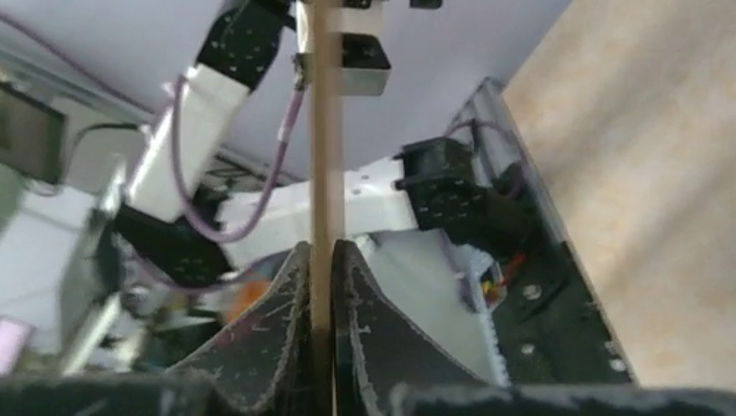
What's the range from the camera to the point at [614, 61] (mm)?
Roughly 656 mm.
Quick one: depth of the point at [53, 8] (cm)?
I'd say 80.3 cm.
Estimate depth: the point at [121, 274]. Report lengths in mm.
706 mm or so.
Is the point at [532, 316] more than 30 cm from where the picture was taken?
yep
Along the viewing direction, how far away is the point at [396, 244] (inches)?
Looks like 37.1 in.
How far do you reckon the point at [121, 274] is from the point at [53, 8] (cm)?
Around 37.6 cm, point to point.
